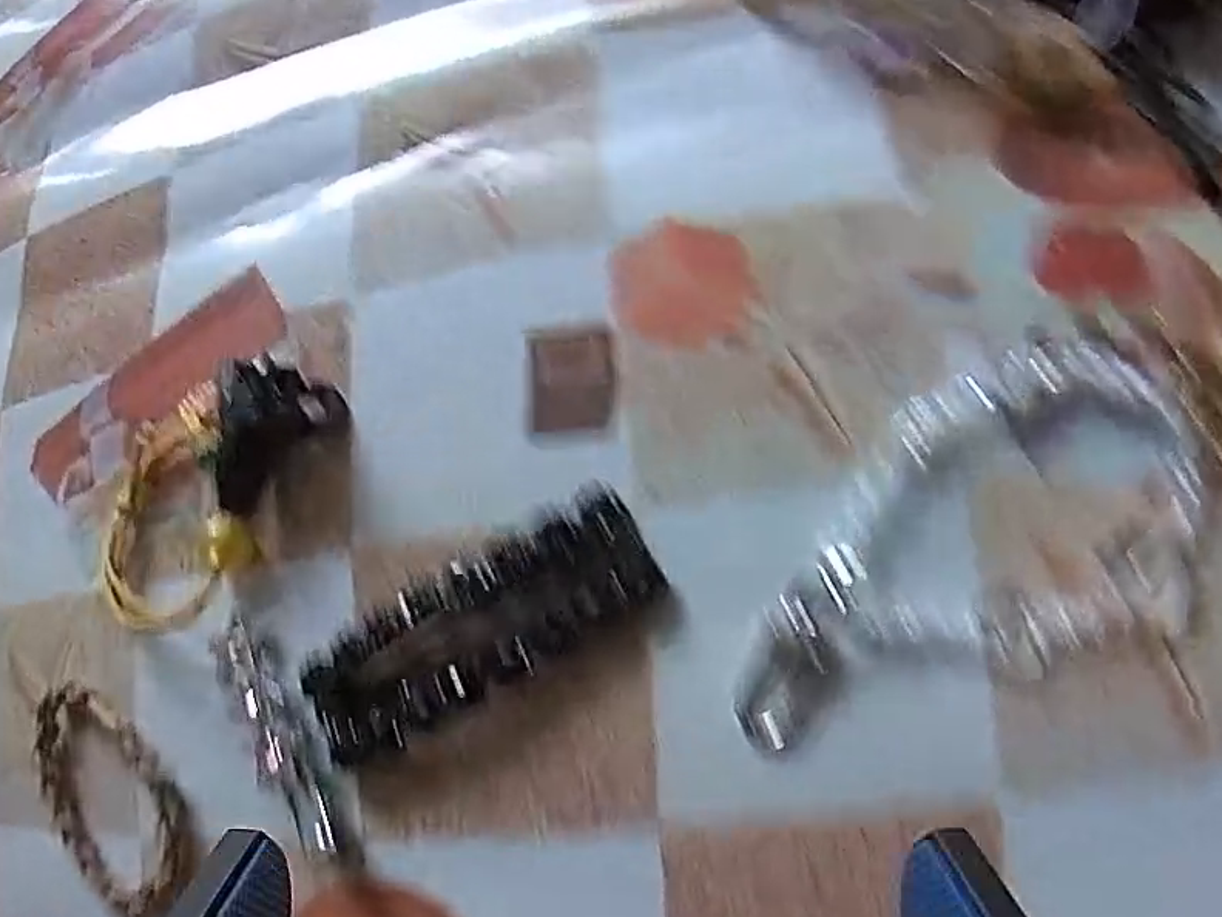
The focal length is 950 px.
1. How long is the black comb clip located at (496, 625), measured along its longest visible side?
8.0 cm.
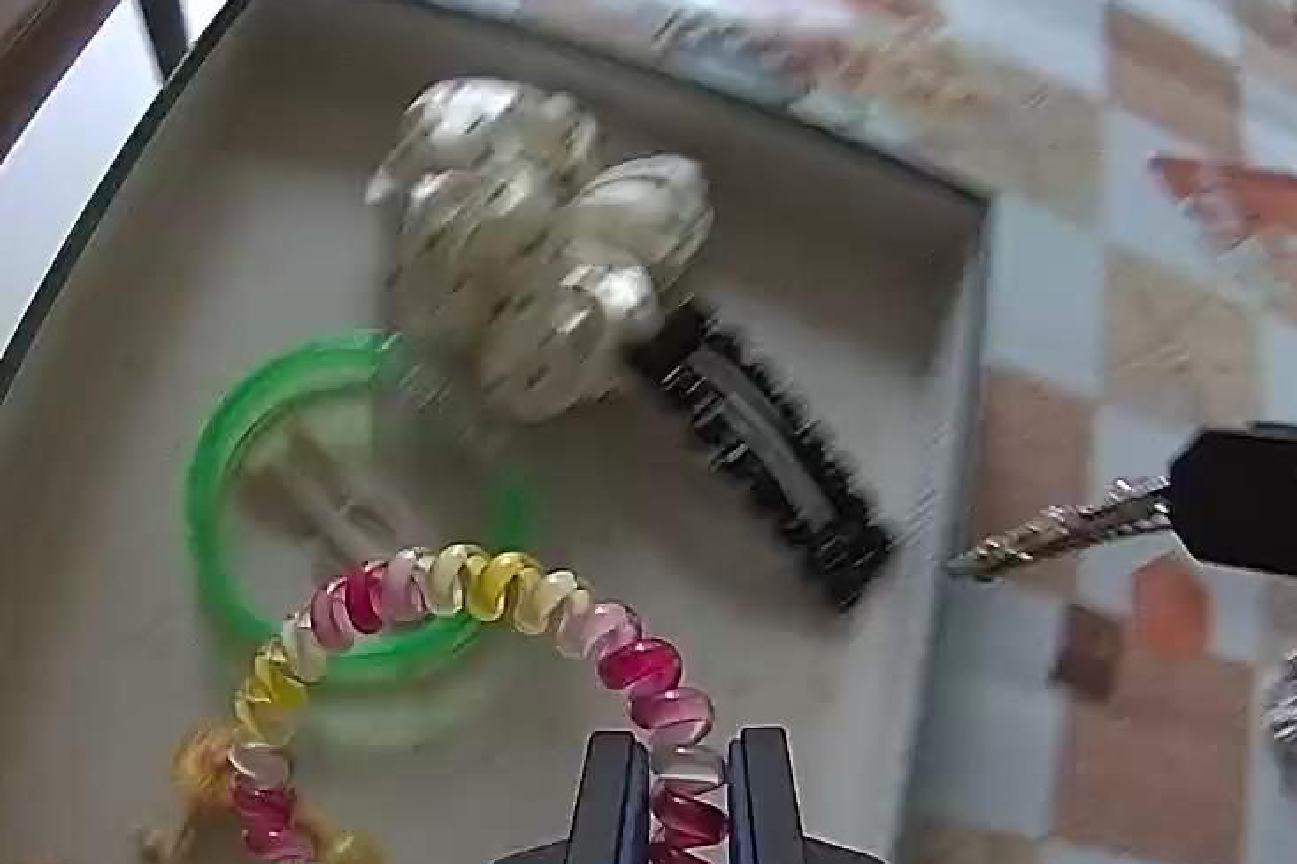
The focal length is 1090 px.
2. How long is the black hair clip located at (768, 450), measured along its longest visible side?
8.0 cm.
